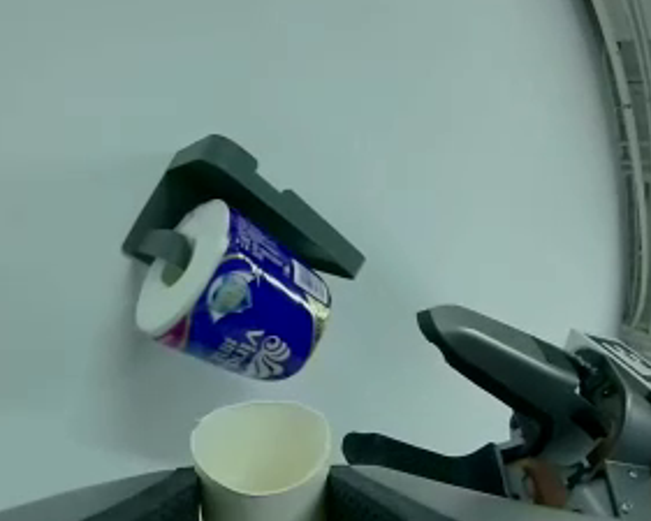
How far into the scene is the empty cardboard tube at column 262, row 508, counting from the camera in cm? 8.5cm
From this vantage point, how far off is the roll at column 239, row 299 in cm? 18.8cm
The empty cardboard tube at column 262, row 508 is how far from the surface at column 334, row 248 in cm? 21.7cm
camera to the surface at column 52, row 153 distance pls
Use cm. 21.2cm
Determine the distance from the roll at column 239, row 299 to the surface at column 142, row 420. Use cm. 20.2cm
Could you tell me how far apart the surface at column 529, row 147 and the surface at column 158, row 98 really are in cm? 78.6cm
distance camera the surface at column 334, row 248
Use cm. 28.5cm
